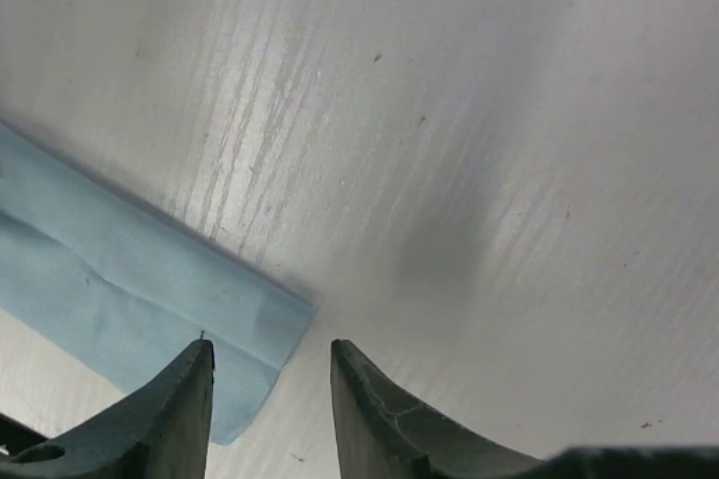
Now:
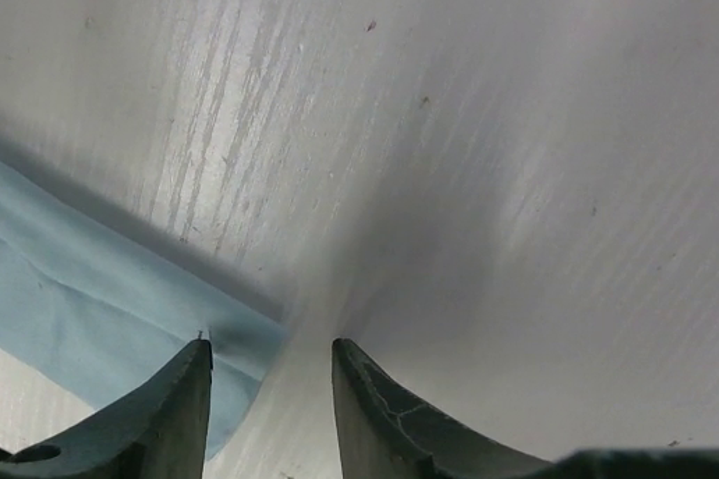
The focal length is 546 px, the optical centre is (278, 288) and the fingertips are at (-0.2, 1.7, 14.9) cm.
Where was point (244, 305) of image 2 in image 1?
[266, 298]
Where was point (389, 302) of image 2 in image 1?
[393, 295]
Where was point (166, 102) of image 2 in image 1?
[202, 119]
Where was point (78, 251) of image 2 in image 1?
[122, 249]
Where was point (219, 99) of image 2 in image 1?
[248, 117]
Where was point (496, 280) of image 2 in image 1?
[484, 275]
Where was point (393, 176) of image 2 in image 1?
[395, 183]
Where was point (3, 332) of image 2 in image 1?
[49, 323]
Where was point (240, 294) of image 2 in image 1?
[261, 288]
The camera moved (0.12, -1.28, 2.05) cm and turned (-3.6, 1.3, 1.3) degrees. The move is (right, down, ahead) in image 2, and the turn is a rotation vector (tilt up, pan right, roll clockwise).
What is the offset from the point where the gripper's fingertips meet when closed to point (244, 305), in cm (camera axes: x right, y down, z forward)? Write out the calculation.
Match in image 1: (266, 298)
Lens distortion: small
Corrected for the turn = (266, 298) rotated by (3.6, -1.3, -1.3) degrees = (253, 264)
Parallax in y = 264 - 305 = -41 px
Pixels from centre = 264 - 288 = -24 px
Depth = (focal length * move down - pixels from centre * move ahead) / parallax = (546 * (-1.28) - (-24) * 2.05) / (-41) = (-698.88 - (-49.2)) / (-41) = -649.68 / (-41) = 15.8 cm
Right of the camera = (x - centre x) * depth / focal length = (244 - 278) * 15.8 / 546 = -1.0 cm
Down from the camera = (y - centre y) * depth / focal length = (305 - 288) * 15.8 / 546 = 0.5 cm
Offset = (right, down, depth) - fingertips = (-1.0, 0.5, 15.8) - (-0.2, 1.7, 14.9) = (-0.8, -1.2, 0.9) cm
Between the fingers? no
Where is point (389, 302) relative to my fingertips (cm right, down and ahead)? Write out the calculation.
Match in image 1: (393, 295)
Lens distortion: small
Corrected for the turn = (393, 295) rotated by (3.6, -1.3, -1.3) degrees = (380, 258)
Parallax in y = 258 - 302 = -44 px
Pixels from centre = 258 - 288 = -30 px
Depth = (focal length * move down - pixels from centre * move ahead) / parallax = (546 * (-1.28) - (-30) * 2.05) / (-44) = (-698.88 - (-61.5)) / (-44) = -637.38 / (-44) = 14.5 cm
Right of the camera = (x - centre x) * depth / focal length = (389 - 278) * 14.5 / 546 = 2.9 cm
Down from the camera = (y - centre y) * depth / focal length = (302 - 288) * 14.5 / 546 = 0.4 cm
Offset = (right, down, depth) - fingertips = (2.9, 0.4, 14.5) - (-0.2, 1.7, 14.9) = (3.1, -1.3, -0.4) cm
Between the fingers? maybe
